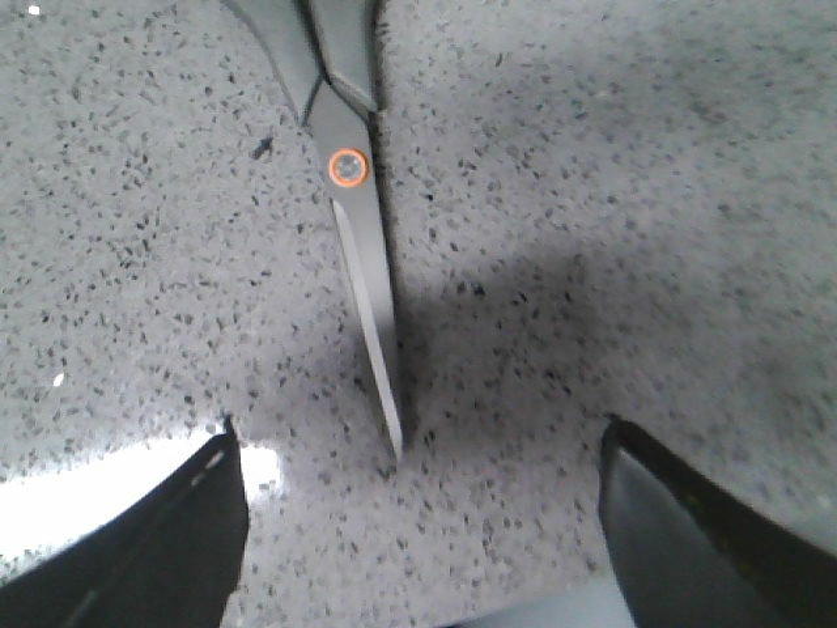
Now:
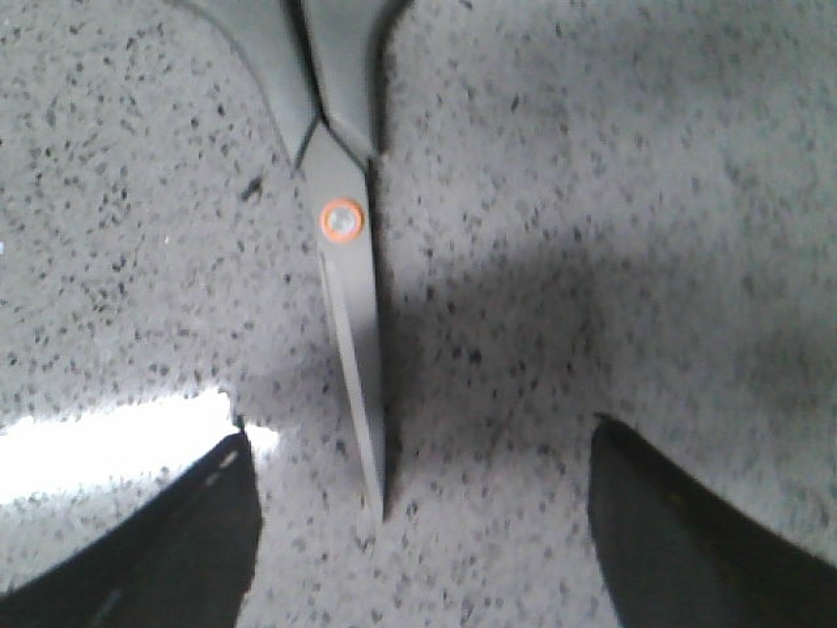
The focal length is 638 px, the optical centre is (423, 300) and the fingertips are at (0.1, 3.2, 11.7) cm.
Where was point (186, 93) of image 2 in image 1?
[199, 65]
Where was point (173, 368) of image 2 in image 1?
[197, 317]
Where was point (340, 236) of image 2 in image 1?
[348, 181]
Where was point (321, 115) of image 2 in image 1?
[324, 75]
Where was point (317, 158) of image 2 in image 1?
[322, 113]
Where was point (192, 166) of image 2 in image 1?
[207, 130]
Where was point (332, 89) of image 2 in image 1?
[334, 51]
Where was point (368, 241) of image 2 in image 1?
[374, 187]
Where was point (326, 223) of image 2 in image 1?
[333, 171]
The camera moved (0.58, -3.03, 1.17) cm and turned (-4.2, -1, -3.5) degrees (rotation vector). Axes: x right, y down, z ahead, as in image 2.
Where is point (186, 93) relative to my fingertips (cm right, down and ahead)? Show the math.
Same point in image 1: (199, 65)
Lens distortion: small
Corrected for the turn = (199, 65) rotated by (4.2, 1, 3.5) degrees = (221, -2)
Disparity in y = -2 − 93 = -95 px
Pixels from centre = -2 − 300 = -302 px
Depth = (focal length × move down − pixels from centre × move ahead) ÷ disparity = (638 × (-3.03) − (-302) × 1.17) ÷ (-95) = (-1933.14 − (-353.34)) ÷ (-95) = -1579.8 ÷ (-95) = 16.6 cm
Right of the camera = (x − centre x) × depth ÷ focal length = (186 − 423) × 16.6 ÷ 638 = -6.2 cm
Down from the camera = (y − centre y) × depth ÷ focal length = (93 − 300) × 16.6 ÷ 638 = -5.4 cm
From the fingertips = (right, down, depth) − fingertips = (-6.2, -5.4, 16.6) − (0.1, 3.2, 11.7) = (-6.3, -8.6, 4.9) cm
Would the fingertips close on that exact spot? no
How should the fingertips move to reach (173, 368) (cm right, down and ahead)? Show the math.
Same point in image 1: (197, 317)
Lens distortion: small
Corrected for the turn = (197, 317) rotated by (4.2, 1, 3.5) degrees = (210, 257)
Disparity in y = 257 − 368 = -111 px
Pixels from centre = 257 − 300 = -43 px
Depth = (focal length × move down − pixels from centre × move ahead) ÷ disparity = (638 × (-3.03) − (-43) × 1.17) ÷ (-111) = (-1933.14 − (-50.31)) ÷ (-111) = -1882.83 ÷ (-111) = 17.0 cm
Right of the camera = (x − centre x) × depth ÷ focal length = (173 − 423) × 17.0 ÷ 638 = -6.7 cm
Down from the camera = (y − centre y) × depth ÷ focal length = (368 − 300) × 17.0 ÷ 638 = 1.8 cm
From the fingertips = (right, down, depth) − fingertips = (-6.7, 1.8, 17.0) − (0.1, 3.2, 11.7) = (-6.8, -1.4, 5.3) cm
Would the fingertips close on that exact spot? no
